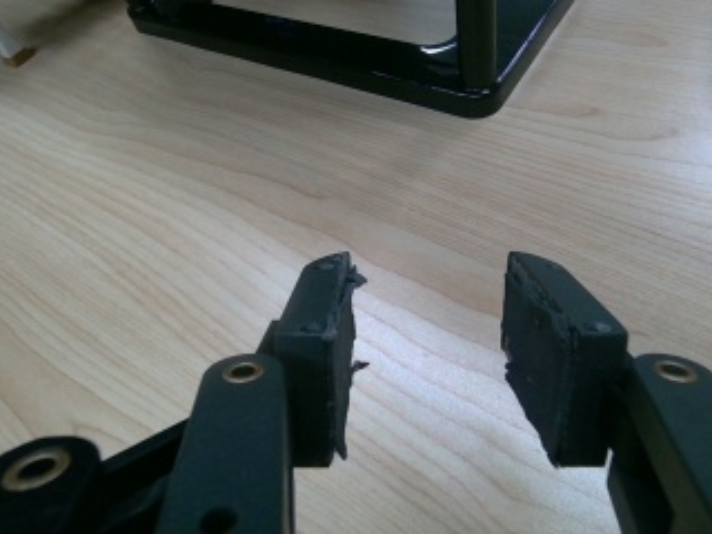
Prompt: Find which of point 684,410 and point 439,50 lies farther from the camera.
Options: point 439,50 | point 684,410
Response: point 439,50

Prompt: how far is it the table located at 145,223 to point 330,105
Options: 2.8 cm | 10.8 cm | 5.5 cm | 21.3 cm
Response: 10.8 cm

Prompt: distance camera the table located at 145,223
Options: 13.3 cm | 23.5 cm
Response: 23.5 cm

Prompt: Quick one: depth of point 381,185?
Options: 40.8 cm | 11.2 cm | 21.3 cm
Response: 21.3 cm

